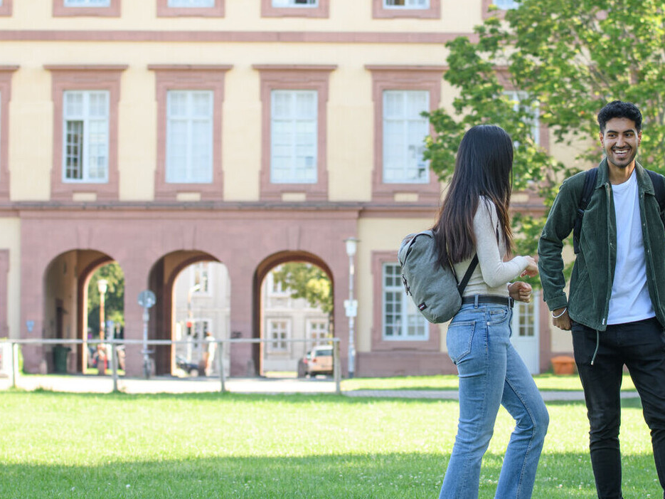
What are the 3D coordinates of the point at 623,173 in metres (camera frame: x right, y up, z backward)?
(1.31, 0.34, -5.60)

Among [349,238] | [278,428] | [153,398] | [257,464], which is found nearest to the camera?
[257,464]

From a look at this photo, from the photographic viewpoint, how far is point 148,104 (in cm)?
3494

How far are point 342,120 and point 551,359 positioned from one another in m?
8.61

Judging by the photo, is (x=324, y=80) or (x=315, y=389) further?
(x=324, y=80)

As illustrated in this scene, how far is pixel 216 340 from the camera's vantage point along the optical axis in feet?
72.1

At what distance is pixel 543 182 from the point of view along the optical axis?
1190 inches

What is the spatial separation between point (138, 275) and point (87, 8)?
7411 mm

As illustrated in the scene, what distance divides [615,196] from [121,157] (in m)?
30.1

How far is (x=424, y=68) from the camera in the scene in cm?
3450

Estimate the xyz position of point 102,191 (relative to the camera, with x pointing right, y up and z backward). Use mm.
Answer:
(-6228, 1581, -34732)

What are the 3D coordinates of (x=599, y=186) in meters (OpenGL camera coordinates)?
(1.20, 0.28, -5.60)

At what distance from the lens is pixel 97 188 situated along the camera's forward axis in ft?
114

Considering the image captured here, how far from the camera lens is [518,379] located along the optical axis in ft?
18.1

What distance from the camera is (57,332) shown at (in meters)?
37.3

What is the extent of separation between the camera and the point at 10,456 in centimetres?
1010

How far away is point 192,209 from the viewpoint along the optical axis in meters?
34.5

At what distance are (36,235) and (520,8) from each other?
15.6 m

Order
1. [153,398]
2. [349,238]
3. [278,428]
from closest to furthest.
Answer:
[278,428] → [153,398] → [349,238]

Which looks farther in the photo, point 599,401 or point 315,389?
point 315,389

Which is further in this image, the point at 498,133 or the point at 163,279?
the point at 163,279

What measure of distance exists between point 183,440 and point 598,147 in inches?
777

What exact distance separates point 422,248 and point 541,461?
15.3 feet
